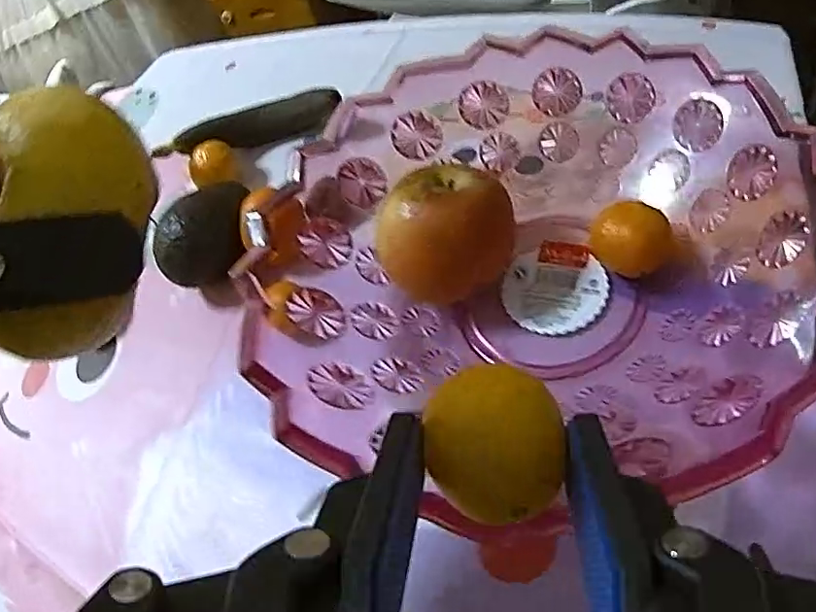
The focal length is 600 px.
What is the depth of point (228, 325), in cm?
33.4
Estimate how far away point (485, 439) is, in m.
0.114
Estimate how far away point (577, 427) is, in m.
0.113
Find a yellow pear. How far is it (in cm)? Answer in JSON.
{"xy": [55, 152], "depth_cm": 10.8}
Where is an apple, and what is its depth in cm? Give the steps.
Pixel: (444, 226)
Edge pixels: (445, 163), (445, 305)
Size in pixels = 305 - 163 = 142 px
Physical size ≈ 6.7 cm
Distance from the camera = focal length · physical size / size in pixels = 600 · 6.7 / 142 = 28.3 cm
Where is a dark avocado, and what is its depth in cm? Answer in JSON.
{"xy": [196, 240], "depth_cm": 32.1}
